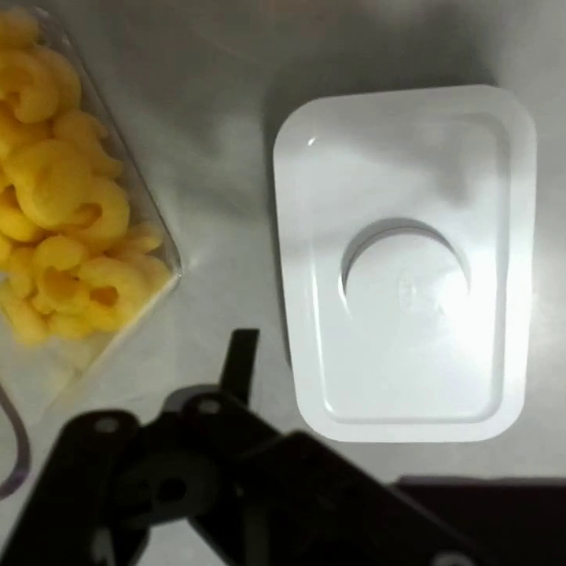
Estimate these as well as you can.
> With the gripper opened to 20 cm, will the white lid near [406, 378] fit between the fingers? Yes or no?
Yes
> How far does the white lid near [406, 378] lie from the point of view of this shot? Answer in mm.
Around 301 mm.
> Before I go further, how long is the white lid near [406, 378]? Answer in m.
I'd guess 0.180 m.
